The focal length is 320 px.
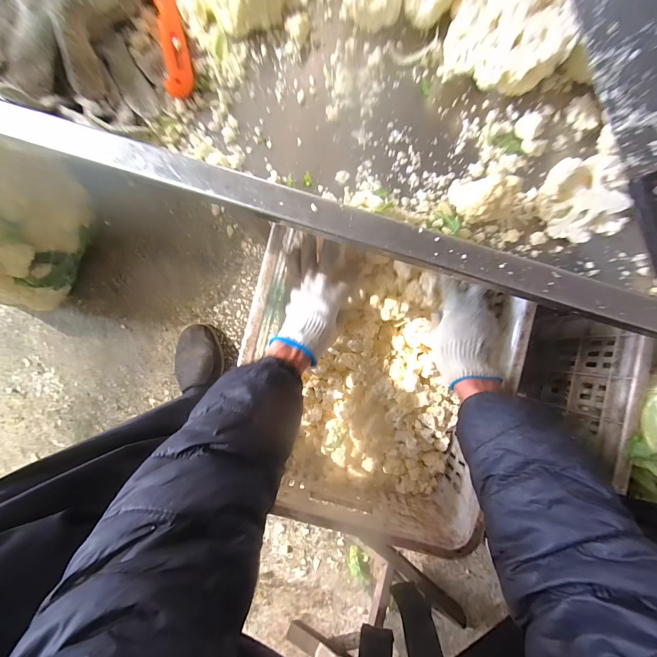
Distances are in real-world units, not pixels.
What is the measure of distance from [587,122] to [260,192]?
0.32m

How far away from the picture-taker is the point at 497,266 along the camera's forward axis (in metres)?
0.26

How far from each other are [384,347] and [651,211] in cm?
37.4

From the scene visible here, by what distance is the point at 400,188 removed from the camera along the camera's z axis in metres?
0.31

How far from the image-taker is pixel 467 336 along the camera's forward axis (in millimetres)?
422

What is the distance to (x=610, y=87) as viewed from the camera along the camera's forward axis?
0.26 meters

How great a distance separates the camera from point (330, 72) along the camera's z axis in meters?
0.33

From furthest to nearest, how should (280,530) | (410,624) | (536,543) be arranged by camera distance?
(280,530) > (410,624) > (536,543)

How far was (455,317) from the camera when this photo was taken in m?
0.43

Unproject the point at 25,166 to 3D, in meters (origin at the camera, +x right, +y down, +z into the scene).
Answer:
(-0.489, -0.261, 0.534)

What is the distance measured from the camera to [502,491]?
29.7 cm

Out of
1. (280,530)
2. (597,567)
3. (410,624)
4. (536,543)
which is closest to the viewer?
(597,567)

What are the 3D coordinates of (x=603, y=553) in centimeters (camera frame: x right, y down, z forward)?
(20.7, 17.0, 23.7)

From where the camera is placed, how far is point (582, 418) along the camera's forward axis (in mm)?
527

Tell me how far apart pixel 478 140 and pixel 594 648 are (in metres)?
0.42

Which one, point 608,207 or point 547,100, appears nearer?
point 608,207

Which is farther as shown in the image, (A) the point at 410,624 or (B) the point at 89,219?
(B) the point at 89,219

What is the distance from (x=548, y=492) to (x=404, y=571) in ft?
1.74

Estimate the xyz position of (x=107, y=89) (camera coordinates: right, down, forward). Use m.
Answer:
(-0.209, -0.226, 0.313)

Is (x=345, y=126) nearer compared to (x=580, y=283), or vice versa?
(x=580, y=283)

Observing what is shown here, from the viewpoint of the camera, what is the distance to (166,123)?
320 millimetres

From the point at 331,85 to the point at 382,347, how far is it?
38.0cm

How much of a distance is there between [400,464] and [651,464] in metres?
0.33
